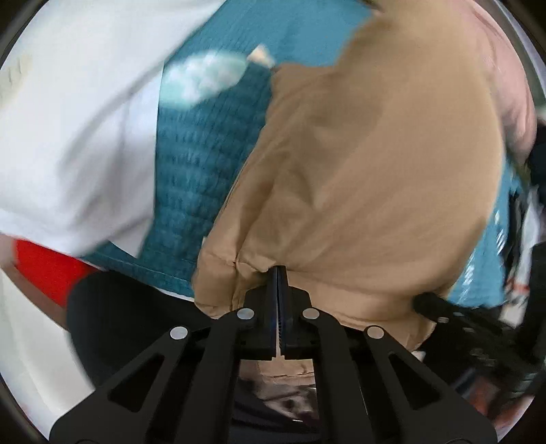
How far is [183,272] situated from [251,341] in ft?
0.379

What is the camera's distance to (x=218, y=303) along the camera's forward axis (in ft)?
0.419

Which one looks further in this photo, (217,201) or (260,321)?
(217,201)

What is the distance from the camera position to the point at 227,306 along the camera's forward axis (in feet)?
0.421

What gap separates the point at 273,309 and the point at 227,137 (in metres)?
0.143

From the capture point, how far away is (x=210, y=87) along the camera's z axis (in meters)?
0.166

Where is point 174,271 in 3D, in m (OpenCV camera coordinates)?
(-0.083, 0.042, 0.160)

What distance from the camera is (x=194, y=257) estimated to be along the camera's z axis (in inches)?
6.35

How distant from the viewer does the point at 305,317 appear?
76 millimetres

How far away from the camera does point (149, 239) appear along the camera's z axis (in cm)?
15.3

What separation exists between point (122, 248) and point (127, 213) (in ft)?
0.102

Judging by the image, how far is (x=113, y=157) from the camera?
13.6 cm

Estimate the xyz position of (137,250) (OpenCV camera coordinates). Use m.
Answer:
(-0.116, 0.025, 0.152)

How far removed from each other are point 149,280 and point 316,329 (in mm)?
153

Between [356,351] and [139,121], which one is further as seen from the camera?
[139,121]

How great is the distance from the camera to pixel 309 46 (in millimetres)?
198
